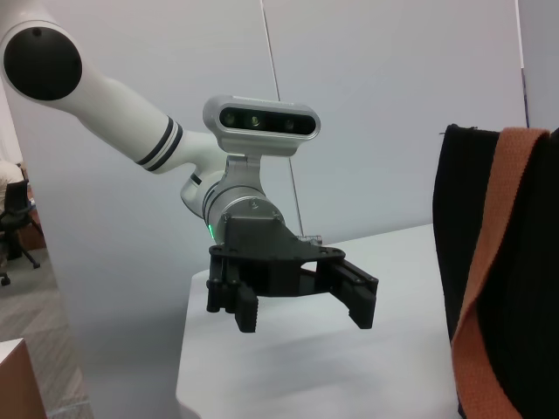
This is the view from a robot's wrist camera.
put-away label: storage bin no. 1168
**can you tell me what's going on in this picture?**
a white robot arm with a camera and a dark gripper hangs over a white surface, with pale panels behind it and some black fabric with an orange-brown strip on the right.

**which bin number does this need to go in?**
bin 1168

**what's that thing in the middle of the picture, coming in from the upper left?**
it's a robot arm with a gripper on the end.

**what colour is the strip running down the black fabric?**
it's an orangey brown.

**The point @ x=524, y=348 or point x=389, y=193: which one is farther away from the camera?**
Point x=389, y=193 is more distant.

